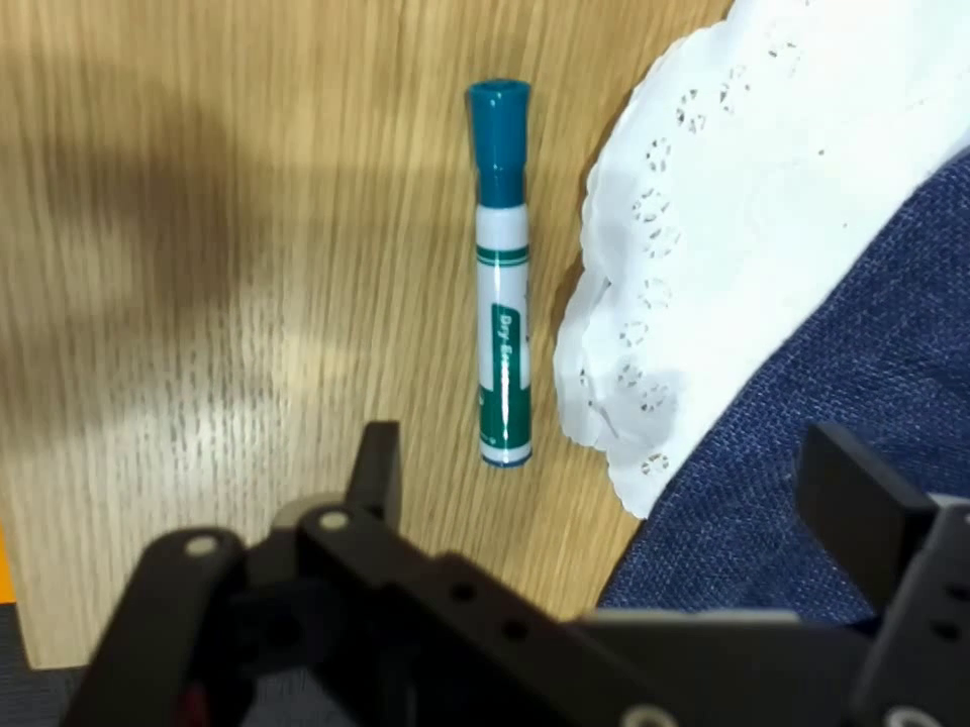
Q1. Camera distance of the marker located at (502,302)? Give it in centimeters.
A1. approximately 23.1 cm

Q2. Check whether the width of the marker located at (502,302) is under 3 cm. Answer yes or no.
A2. yes

